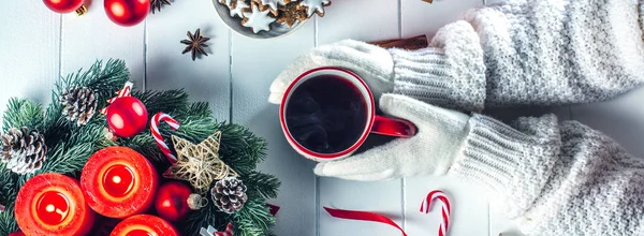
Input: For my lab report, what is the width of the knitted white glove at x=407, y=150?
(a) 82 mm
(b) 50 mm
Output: a
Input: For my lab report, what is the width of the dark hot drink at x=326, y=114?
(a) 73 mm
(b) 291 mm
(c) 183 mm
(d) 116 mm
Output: a
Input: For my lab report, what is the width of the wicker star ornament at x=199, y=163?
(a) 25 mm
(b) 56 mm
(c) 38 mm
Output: b
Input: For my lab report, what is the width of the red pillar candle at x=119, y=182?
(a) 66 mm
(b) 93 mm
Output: a
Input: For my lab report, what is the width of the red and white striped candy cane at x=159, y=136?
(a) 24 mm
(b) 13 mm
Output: a
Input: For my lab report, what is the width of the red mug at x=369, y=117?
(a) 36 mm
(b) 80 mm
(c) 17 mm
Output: b
